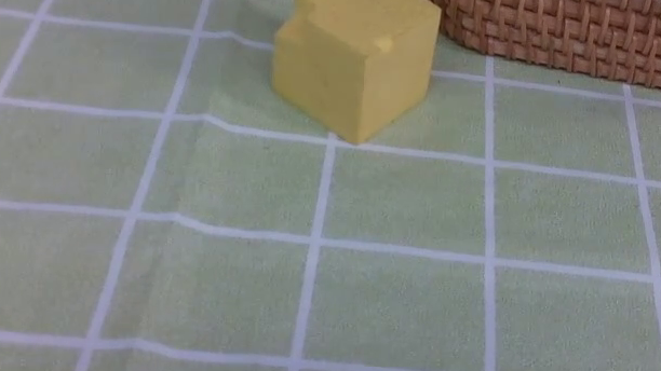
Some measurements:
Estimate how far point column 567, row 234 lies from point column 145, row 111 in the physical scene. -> Close to 133 mm.
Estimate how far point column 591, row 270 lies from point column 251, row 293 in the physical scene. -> Close to 96 mm.
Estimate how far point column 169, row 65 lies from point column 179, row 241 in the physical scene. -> Close to 74 mm.
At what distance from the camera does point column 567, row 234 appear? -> Estimated at 284 mm.
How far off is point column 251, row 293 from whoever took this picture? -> I'd estimate 263 mm.
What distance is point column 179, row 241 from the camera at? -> Somewhere near 274 mm.
